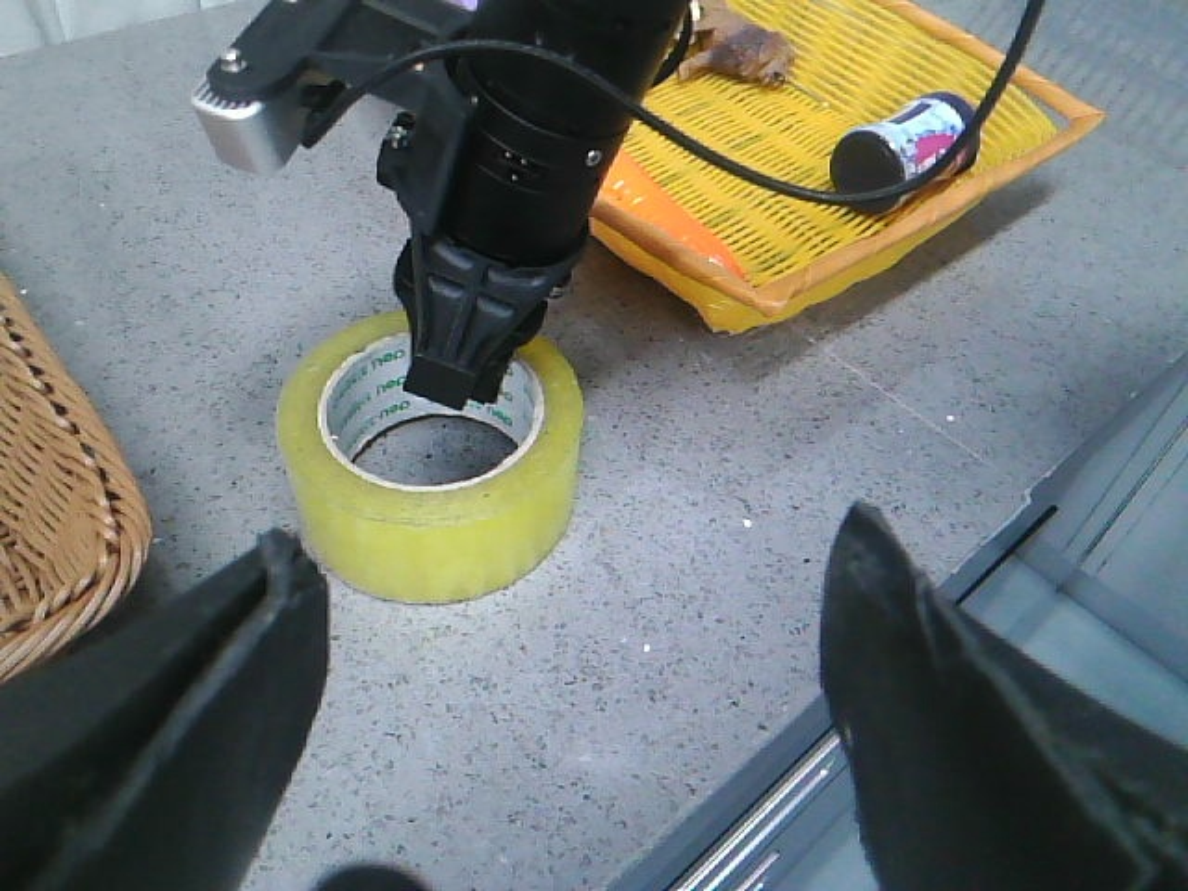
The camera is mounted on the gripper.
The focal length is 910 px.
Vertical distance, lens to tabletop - 30cm
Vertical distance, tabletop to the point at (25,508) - 3cm
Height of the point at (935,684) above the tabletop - 22cm
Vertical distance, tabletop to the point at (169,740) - 22cm
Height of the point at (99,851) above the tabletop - 22cm
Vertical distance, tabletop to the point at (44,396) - 7cm
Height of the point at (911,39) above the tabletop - 6cm
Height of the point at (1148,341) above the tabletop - 0cm
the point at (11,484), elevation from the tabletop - 3cm
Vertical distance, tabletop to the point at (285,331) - 0cm
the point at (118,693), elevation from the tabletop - 23cm
